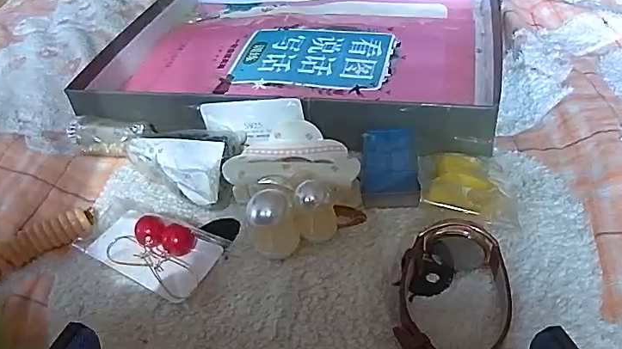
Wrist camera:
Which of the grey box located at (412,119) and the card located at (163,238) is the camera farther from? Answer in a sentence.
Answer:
Checking the grey box located at (412,119) against the card located at (163,238), the farther from the camera turns out to be the grey box.
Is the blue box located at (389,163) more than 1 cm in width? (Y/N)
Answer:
Y
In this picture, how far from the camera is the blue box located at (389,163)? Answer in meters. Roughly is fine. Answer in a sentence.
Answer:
The blue box located at (389,163) sits 0.28 m from the camera.
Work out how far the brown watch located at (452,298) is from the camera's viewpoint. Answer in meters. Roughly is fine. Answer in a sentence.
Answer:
In camera coordinates, the brown watch located at (452,298) has a depth of 0.23 m.
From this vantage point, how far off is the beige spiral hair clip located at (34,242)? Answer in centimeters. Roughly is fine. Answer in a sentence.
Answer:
The estimated depth of the beige spiral hair clip located at (34,242) from the camera is 28 cm.
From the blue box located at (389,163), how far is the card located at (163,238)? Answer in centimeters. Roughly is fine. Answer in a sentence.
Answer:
The card located at (163,238) lies at a distance from the blue box located at (389,163) of about 12 cm.
